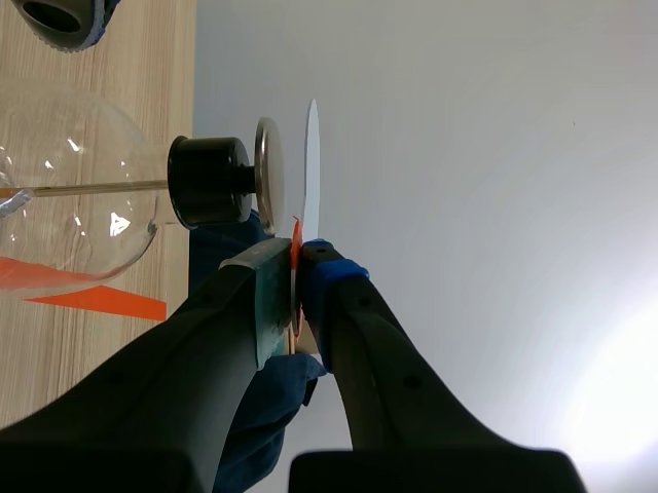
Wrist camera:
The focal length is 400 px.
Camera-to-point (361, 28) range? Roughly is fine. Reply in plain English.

As far as I can tell, point (361, 28) is 71 cm from the camera.

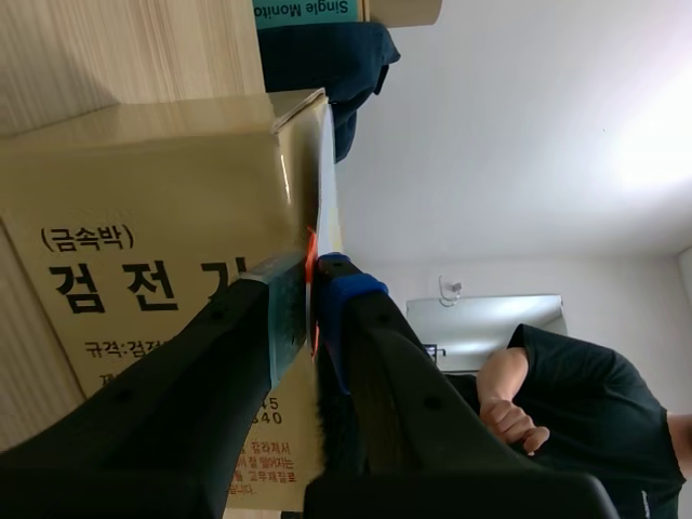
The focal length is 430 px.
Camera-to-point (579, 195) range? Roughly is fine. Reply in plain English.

As far as I can tell, point (579, 195) is 172 cm from the camera.

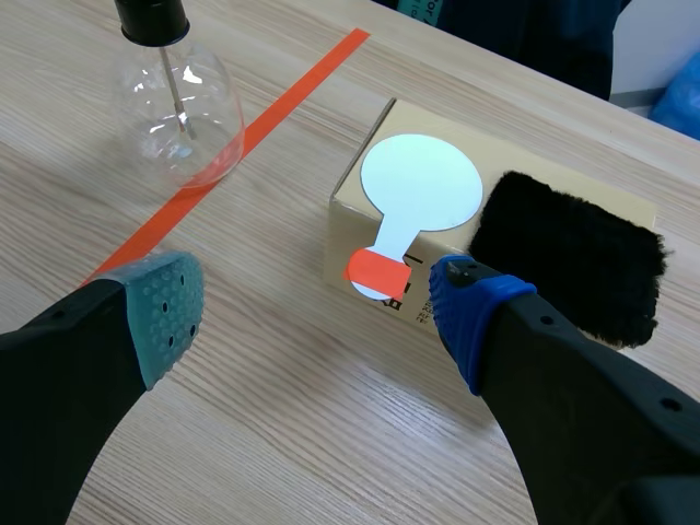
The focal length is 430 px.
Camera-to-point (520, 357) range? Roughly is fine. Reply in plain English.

As far as I can tell, point (520, 357) is 9 cm from the camera.

